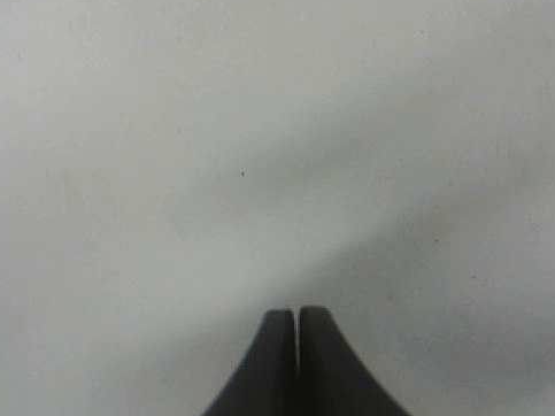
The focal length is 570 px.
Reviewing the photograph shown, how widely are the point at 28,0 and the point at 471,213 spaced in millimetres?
150

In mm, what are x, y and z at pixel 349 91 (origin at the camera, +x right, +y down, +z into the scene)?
(22, -36, 176)

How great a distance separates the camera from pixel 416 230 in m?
0.187

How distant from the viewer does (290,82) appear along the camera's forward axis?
0.174 meters

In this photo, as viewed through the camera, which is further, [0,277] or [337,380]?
[0,277]

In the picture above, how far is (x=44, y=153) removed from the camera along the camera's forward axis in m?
0.173

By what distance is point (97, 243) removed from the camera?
0.589ft

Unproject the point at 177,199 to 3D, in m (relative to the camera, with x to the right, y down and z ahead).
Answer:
(-0.031, -0.003, 0.179)

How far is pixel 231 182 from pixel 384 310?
0.220 feet

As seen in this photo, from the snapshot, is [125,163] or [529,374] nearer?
[125,163]

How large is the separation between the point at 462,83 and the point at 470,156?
0.077ft

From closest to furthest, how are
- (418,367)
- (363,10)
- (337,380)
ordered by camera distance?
(337,380), (363,10), (418,367)

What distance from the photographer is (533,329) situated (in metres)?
0.199

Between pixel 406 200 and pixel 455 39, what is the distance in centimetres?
5.2

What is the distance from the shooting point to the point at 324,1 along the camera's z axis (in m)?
0.171

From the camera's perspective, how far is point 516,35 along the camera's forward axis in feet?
0.581

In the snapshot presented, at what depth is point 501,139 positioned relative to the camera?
0.602 ft

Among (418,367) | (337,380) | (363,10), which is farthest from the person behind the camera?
(418,367)

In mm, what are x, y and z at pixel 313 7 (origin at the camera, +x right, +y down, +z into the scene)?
(11, -60, 171)

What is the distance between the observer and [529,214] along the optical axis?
0.190 metres

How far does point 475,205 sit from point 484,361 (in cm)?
5.6

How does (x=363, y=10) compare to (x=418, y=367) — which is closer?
(x=363, y=10)

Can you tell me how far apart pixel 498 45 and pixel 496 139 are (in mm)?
29
